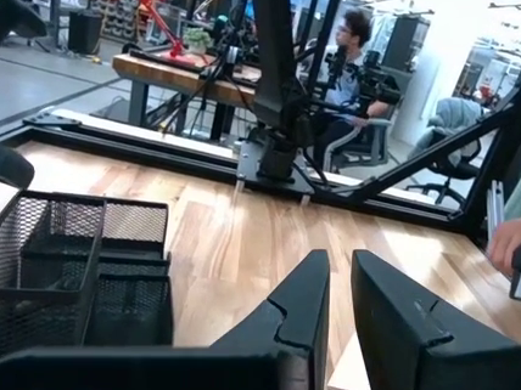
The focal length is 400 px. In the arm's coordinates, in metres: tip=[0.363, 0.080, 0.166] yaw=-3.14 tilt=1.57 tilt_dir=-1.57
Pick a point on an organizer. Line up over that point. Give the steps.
Organizer: pixel (59, 307)
Where the gripper would land: below the picture
Offset right in the picture ≈ -0.120 m
Offset up in the picture ≈ 0.077 m
Picture right, in the arm's axes = (cos(yaw), sin(yaw)) = (cos(-3.14), sin(-3.14)) = (-1.000, -0.002)
Picture up, in the arm's axes = (-sin(yaw), cos(yaw)) = (0.002, -1.000)
Move = offset right × picture right + offset up × picture up = -0.120 × (-1.000, -0.002) + 0.077 × (0.002, -1.000) = (0.120, -0.077) m
Target = tip + move = (0.363, 0.080) + (0.120, -0.077) = (0.483, 0.003) m
Distance to move = √(0.120² + (-0.077)²) = 0.143 m
Lined up already (within 0.02 m)? 0.143 ≥ 0.02, so no
